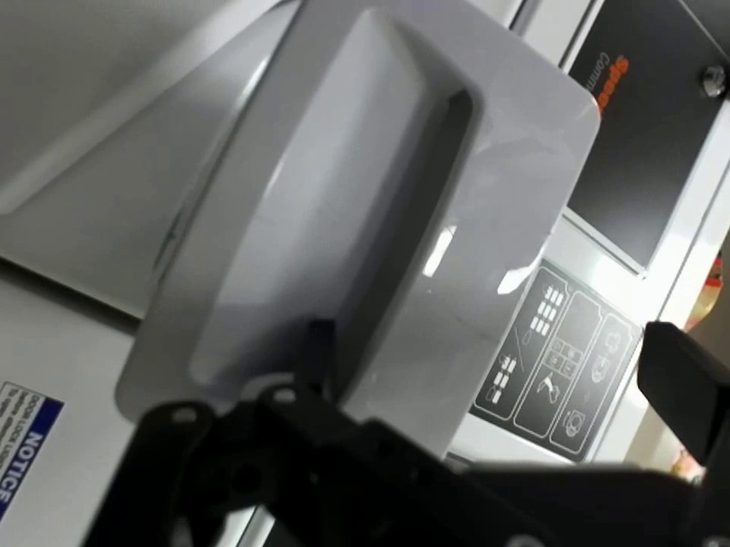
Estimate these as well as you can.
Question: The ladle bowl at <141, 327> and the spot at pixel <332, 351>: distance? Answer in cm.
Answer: I can't tell, because I don't see any ladle bowl.

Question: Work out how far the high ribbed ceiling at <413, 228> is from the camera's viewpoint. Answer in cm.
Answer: I can't find the high ribbed ceiling in this picture.

